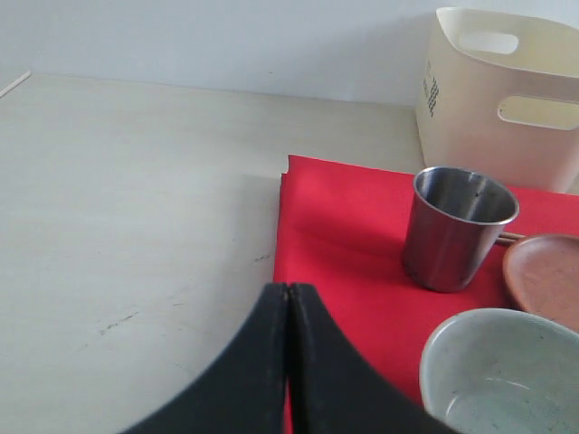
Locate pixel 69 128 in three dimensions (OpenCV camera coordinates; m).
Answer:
(-0.261, -0.081, 0.537)

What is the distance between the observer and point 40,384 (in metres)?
0.279

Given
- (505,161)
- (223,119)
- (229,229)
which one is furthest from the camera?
(223,119)

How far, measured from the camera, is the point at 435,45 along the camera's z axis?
1.758ft

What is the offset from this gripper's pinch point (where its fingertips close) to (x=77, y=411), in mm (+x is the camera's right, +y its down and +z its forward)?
(-127, 96, 147)

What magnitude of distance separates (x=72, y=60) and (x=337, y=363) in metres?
0.692

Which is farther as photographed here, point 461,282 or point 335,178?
point 335,178

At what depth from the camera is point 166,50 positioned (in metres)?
0.638

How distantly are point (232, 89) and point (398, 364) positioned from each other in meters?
0.483

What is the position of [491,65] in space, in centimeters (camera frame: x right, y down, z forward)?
(18.5, -11.9, 40.8)

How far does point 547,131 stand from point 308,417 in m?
0.451

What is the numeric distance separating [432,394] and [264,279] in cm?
16.1

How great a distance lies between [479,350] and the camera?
28.1 cm

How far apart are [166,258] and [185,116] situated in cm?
27.0

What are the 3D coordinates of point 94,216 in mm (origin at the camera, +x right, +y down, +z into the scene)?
(-178, 18, 412)

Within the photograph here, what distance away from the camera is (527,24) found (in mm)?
600

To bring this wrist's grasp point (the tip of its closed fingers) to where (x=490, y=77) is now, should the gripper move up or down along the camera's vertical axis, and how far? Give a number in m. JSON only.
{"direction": "up", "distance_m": 0.142}

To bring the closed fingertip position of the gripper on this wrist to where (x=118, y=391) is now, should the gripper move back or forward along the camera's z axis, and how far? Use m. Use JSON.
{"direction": "forward", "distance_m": 0.160}

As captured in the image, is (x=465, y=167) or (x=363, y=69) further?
(x=363, y=69)

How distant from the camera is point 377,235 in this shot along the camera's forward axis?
15.88 inches

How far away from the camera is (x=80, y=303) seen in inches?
13.05

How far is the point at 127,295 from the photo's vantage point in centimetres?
34.0

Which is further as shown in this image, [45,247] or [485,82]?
[485,82]

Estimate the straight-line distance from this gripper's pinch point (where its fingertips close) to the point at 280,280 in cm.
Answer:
23.7

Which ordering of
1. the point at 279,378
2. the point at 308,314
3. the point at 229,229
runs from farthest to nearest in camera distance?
the point at 229,229 > the point at 308,314 > the point at 279,378

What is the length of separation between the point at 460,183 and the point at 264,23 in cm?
37.6

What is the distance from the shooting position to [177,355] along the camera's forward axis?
0.302 m
